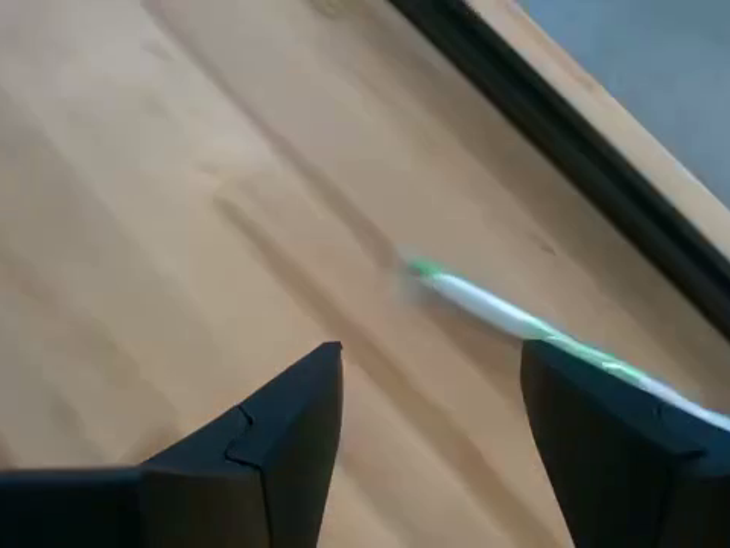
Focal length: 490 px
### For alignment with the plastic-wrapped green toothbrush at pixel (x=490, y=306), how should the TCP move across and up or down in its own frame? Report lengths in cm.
3.7 cm right and 4.6 cm down

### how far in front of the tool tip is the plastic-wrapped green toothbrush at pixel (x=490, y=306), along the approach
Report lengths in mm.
About 128 mm

